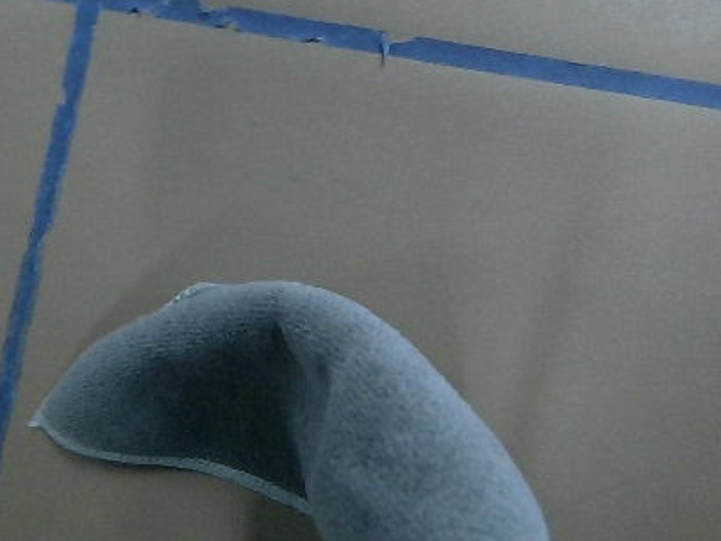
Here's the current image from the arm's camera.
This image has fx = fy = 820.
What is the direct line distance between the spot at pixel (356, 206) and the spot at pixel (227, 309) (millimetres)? 66 millimeters
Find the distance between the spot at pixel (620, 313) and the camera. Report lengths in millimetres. 323 millimeters
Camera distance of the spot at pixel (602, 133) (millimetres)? 327 millimeters
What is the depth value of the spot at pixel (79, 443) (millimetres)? 347 millimeters
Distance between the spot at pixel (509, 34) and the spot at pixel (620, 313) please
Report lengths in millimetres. 122 millimeters
